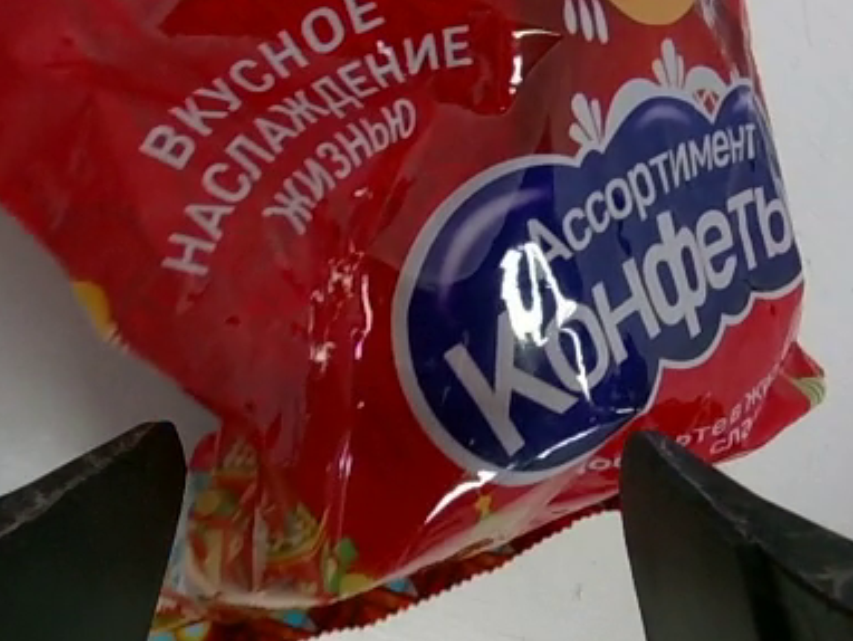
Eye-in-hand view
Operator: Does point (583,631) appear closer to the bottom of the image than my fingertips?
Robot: Yes.
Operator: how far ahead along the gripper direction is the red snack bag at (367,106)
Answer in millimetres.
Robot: 44 mm.
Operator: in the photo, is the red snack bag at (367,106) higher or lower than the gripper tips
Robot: Higher.
